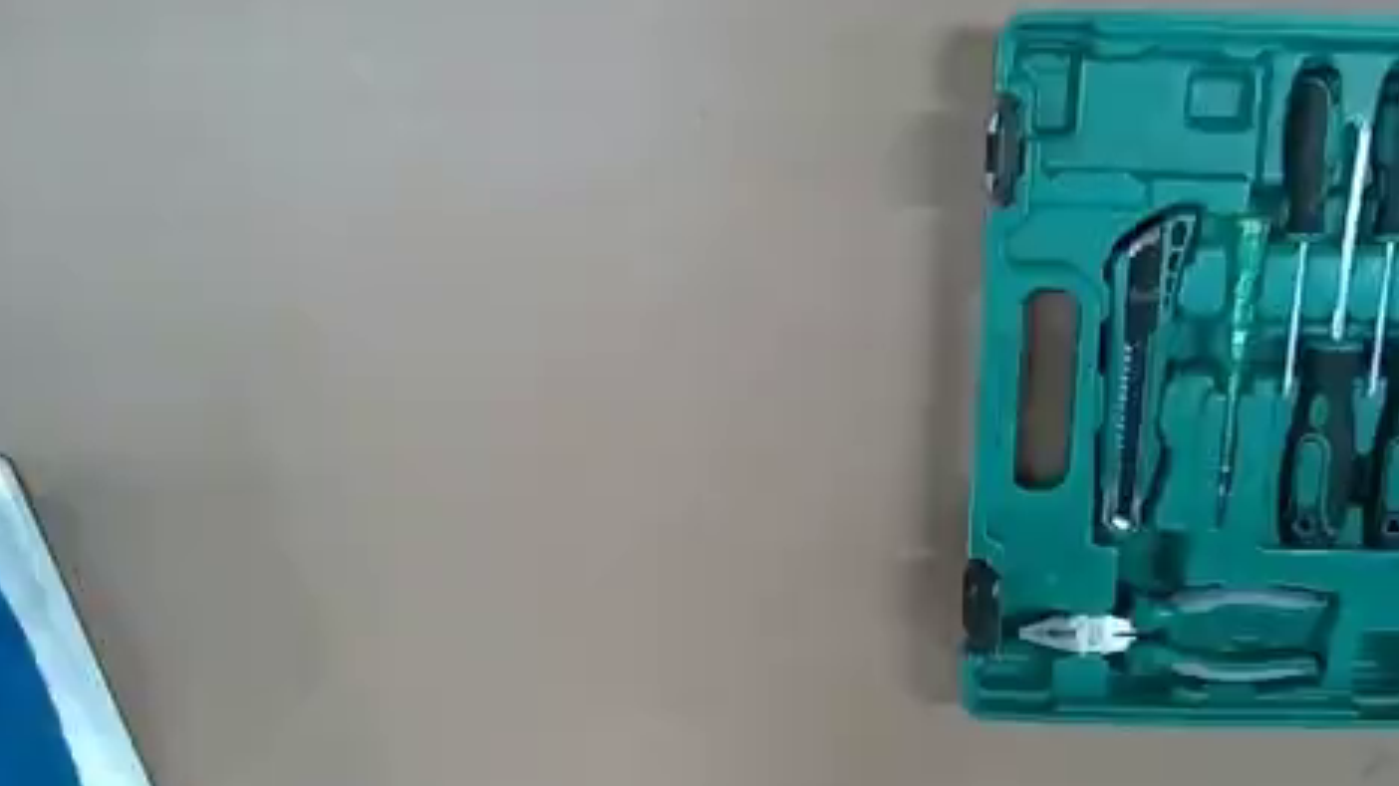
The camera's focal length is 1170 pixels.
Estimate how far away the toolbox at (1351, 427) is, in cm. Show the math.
Real size ≈ 35.3 cm
Endpoints: (1346, 726), (1359, 23)
Size in pixels = √((1359 − 1346)² + (726 − 23)²) = 703 px
Distance = focal length × real size / size in pixels = 1170 × 35.3 / 703 = 58.7 cm
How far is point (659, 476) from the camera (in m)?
0.615
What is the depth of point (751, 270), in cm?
59.0
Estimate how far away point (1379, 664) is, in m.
0.610
